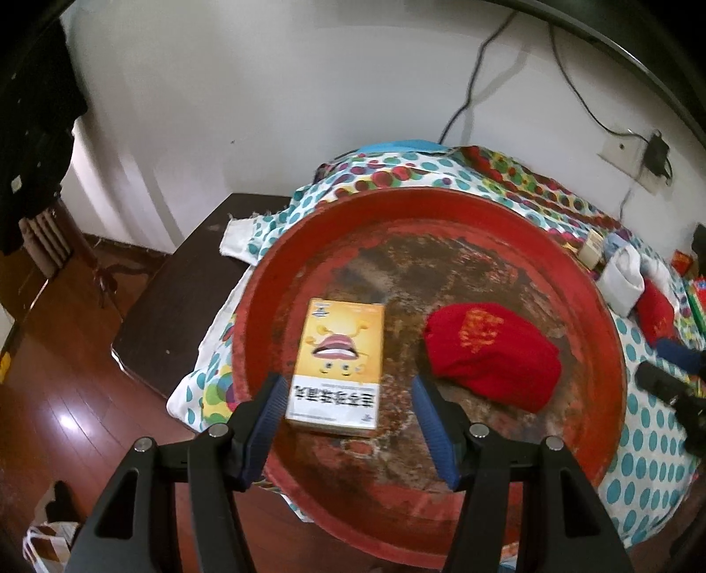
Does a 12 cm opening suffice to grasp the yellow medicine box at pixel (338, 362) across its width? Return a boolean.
true

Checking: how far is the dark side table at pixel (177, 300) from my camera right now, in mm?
409 mm

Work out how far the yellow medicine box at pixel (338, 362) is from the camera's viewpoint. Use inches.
6.2 in

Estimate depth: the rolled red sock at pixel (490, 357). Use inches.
5.7 in

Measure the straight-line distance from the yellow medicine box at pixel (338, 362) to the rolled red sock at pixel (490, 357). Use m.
0.093 m

